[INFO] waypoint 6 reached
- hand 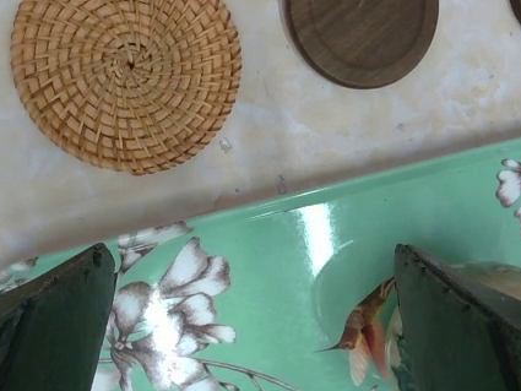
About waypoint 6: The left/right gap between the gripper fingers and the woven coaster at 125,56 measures 6.2 cm to the left.
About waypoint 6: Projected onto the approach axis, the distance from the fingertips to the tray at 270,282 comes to 5.1 cm.
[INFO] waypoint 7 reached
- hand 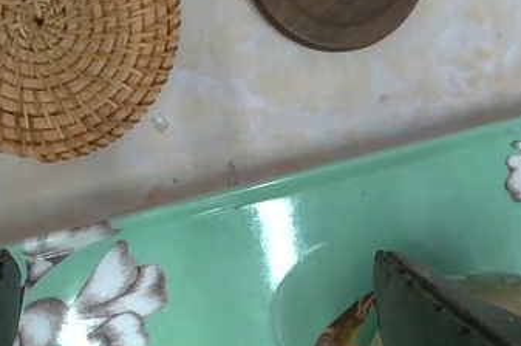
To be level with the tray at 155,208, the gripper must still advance 6.6 cm.
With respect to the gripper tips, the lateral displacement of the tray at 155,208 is 1.6 cm to the left.
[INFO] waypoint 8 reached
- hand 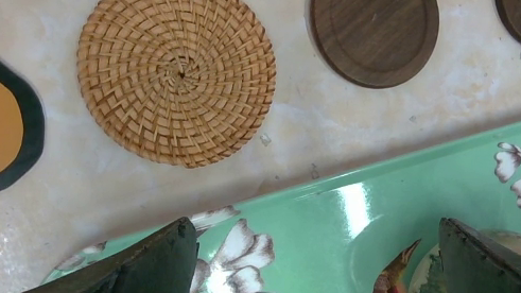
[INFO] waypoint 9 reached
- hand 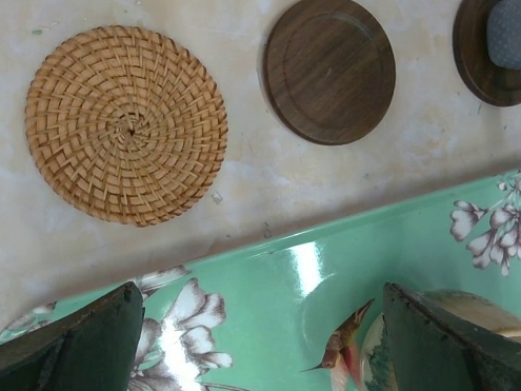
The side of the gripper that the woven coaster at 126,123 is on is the left.
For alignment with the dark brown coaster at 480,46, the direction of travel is right.
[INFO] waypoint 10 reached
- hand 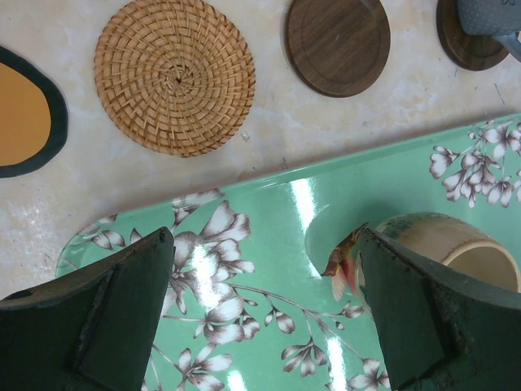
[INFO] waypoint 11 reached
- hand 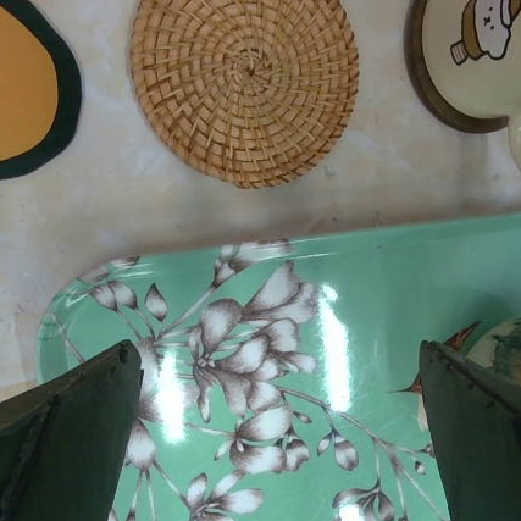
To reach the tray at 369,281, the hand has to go right.
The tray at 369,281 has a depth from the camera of 25.8 cm.
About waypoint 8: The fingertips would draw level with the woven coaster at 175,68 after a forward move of 11.4 cm.
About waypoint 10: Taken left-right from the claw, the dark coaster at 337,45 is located 5.4 cm to the right.
